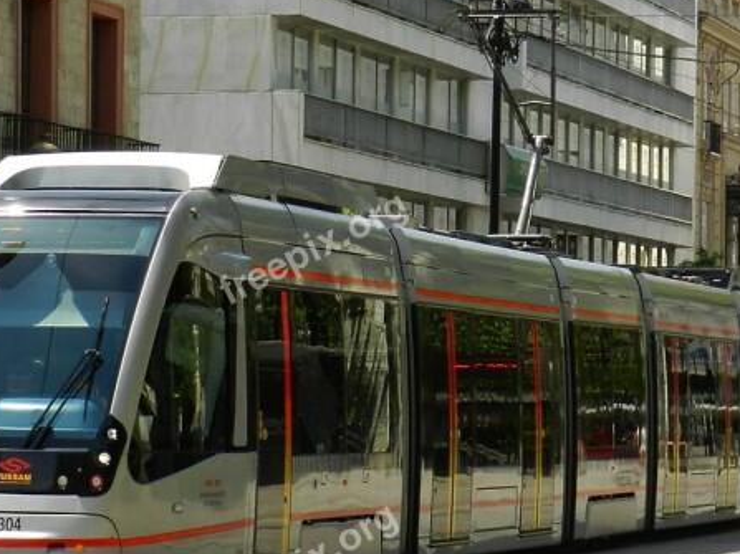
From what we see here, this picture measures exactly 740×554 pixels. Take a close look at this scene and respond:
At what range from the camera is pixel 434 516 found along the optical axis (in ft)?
81.5

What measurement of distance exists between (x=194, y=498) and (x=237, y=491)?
55 centimetres

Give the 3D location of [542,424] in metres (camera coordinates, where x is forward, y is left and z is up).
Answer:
(28.18, -1.68, -1.44)

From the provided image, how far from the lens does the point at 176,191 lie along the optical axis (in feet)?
69.0

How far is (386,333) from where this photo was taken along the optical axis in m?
23.9

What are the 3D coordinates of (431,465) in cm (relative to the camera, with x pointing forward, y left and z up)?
(2473, -52, -162)

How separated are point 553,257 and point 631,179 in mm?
48864

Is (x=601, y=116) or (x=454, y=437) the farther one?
(x=601, y=116)

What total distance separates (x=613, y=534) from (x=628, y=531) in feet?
0.86

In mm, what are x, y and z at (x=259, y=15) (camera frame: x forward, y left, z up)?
(53800, 2065, 4870)

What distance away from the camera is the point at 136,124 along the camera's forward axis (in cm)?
4774

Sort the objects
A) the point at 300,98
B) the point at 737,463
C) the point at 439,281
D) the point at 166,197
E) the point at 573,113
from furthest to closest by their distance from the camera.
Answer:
the point at 573,113 > the point at 300,98 > the point at 737,463 > the point at 439,281 > the point at 166,197

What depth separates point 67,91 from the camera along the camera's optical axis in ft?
148

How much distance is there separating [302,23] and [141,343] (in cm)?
3526

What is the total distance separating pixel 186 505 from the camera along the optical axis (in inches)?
795

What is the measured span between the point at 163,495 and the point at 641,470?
12.8m

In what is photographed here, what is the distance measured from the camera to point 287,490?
21580 mm

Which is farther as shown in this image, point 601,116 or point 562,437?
point 601,116

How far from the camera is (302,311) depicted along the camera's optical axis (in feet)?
72.6

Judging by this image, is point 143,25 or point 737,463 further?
point 143,25

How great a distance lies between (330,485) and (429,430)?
2421mm

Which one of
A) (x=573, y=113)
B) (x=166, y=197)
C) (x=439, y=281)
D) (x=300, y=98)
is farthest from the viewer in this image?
(x=573, y=113)

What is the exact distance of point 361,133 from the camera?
186ft
